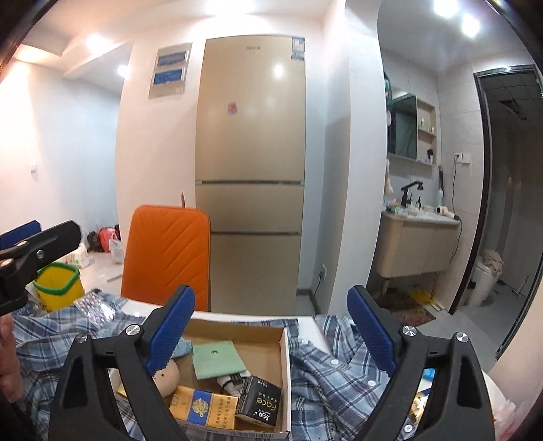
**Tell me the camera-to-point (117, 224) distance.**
260.3 centimetres

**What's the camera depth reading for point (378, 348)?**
6.8 centimetres

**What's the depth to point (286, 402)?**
18.3 centimetres

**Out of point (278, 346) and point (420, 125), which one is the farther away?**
point (420, 125)

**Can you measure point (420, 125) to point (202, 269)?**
192.3 centimetres

